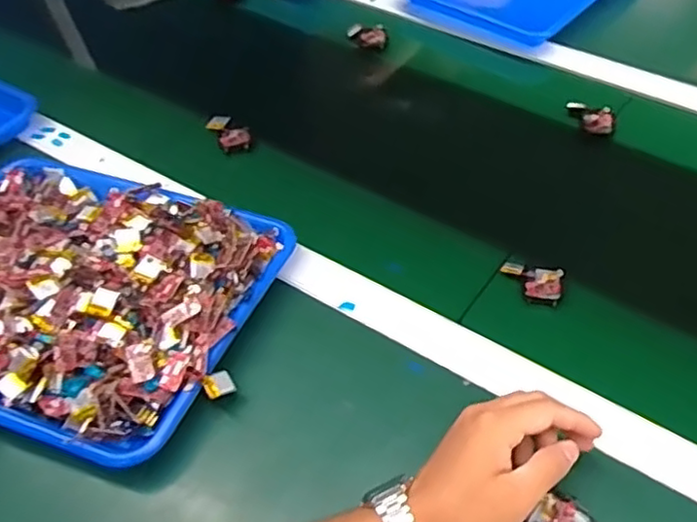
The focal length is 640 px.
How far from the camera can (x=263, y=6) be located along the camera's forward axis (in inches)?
38.06

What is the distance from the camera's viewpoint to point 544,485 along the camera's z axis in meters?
0.367

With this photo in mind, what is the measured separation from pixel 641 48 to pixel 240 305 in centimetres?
73.7

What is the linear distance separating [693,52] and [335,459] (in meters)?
0.794

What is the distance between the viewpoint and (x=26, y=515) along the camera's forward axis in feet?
1.576

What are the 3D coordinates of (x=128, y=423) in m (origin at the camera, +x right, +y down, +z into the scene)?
(-0.159, 0.123, 0.509)

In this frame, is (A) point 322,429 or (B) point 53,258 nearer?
(A) point 322,429

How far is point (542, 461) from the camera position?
376mm

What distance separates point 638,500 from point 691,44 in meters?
0.743

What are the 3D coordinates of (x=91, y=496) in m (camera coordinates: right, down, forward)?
(-0.174, 0.166, 0.476)

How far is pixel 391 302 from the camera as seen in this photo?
1.860ft

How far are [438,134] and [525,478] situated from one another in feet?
3.295

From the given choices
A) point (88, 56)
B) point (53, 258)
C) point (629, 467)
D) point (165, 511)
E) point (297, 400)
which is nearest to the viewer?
point (629, 467)

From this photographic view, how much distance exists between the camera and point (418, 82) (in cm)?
124.6

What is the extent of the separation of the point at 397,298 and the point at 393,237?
0.613 feet

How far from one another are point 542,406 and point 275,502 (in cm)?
21.3

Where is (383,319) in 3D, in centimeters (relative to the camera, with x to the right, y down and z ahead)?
(3.3, 5.1, 55.2)

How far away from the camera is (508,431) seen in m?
0.373

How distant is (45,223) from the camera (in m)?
0.633

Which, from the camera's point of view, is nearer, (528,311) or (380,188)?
(528,311)

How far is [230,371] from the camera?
1.729ft

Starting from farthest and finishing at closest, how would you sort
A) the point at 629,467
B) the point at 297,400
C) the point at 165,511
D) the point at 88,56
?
the point at 88,56
the point at 297,400
the point at 165,511
the point at 629,467

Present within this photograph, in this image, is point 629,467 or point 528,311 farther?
point 528,311
